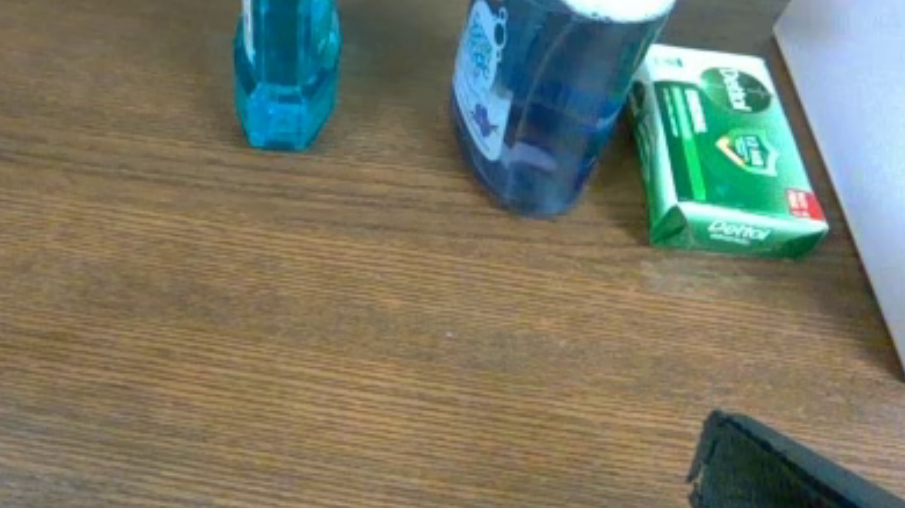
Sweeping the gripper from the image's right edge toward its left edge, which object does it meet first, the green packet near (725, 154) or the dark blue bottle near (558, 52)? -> The green packet.
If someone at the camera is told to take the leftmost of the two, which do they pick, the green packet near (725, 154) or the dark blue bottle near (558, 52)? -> The dark blue bottle.
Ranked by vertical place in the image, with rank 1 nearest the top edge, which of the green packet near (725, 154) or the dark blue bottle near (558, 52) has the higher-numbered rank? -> The green packet.
